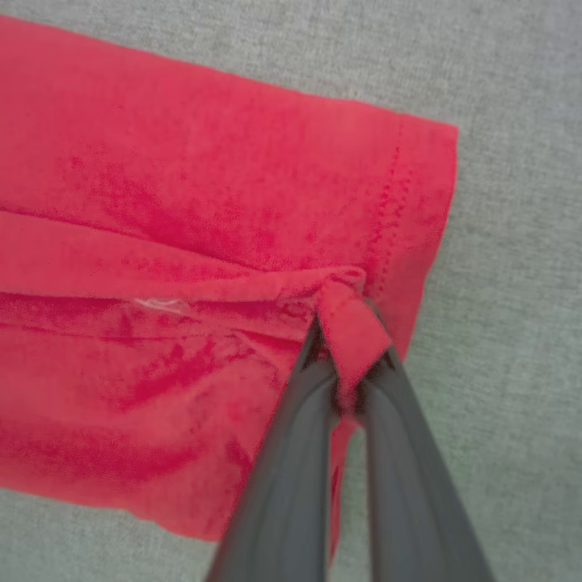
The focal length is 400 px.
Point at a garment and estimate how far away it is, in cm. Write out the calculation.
Pixel: (107, 207)
Opposite edges: (43, 494), (150, 55)
Apparent size = √((150 − 43)² + (494 − 55)²) = 452 px
Real size ≈ 13.7 cm
Distance = focal length × real size / apparent size = 400 × 13.7 / 452 = 12.1 cm
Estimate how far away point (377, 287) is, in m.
0.114
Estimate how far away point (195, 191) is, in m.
0.114
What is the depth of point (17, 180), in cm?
11.4
